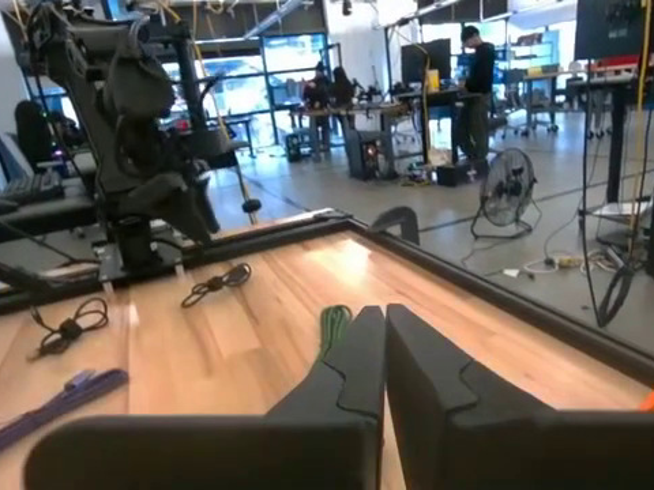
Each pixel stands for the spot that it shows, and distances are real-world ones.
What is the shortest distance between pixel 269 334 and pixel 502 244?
9.037 ft

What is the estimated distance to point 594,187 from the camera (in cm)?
380.2

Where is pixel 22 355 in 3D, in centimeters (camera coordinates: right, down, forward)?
(-35.7, 13.0, 52.7)

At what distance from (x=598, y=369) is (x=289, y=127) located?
5791 mm

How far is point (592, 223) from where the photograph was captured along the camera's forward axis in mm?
3033

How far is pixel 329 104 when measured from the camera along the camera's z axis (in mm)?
5529

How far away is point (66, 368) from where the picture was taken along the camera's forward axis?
0.487m

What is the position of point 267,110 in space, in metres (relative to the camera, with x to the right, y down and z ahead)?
(-0.748, -1.708, 5.658)

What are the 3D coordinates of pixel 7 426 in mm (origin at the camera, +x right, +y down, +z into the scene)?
(-273, 156, 384)

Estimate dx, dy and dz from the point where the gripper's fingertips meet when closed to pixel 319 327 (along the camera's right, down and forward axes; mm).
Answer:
(-23, 74, 394)

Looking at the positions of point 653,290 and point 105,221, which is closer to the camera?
point 105,221

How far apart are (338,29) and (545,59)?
8.350 ft

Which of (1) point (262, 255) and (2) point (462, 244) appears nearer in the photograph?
(1) point (262, 255)

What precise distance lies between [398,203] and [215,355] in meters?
3.840

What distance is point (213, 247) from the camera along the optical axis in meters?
0.793

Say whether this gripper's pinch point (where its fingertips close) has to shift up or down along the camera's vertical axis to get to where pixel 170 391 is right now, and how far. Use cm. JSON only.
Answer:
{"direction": "down", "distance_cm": 12.0}

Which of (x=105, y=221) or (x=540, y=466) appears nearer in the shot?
(x=540, y=466)

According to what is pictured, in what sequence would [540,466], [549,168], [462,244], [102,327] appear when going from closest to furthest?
[540,466]
[102,327]
[462,244]
[549,168]

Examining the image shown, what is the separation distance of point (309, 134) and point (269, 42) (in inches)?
48.11

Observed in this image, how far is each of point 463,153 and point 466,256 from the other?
225.5cm

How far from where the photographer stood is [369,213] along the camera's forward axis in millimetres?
4018

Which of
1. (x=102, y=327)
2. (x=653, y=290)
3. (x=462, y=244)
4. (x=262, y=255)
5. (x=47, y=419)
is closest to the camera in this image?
(x=47, y=419)

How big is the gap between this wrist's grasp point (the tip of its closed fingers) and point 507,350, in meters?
0.353

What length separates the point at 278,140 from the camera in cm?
590.1

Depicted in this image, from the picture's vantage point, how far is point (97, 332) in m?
0.559

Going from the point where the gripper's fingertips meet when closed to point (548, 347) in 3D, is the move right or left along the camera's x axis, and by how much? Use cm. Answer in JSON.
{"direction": "right", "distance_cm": 19.5}

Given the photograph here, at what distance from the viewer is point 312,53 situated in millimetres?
5574
